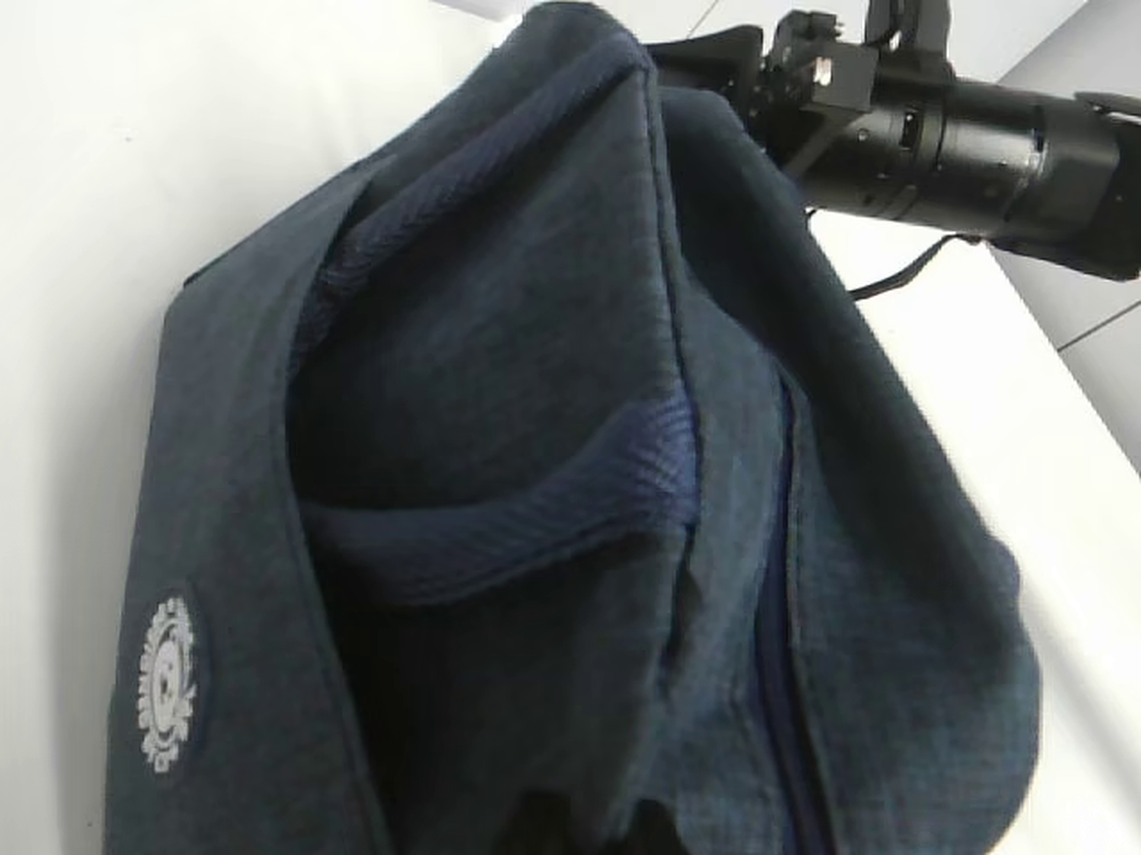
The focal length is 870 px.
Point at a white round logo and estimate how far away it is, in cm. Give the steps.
Position in the image: (168, 690)
Edges: (163, 774), (172, 598)
Size in the image = sqrt((172 - 163)^2 + (774 - 598)^2) = 176 px
Real size ≈ 3.5 cm
Distance from the camera = focal length * real size / size in the image = 870 * 3.5 / 176 = 17.3 cm
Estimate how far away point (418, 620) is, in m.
0.149
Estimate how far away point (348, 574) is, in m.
0.158
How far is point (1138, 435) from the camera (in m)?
0.830
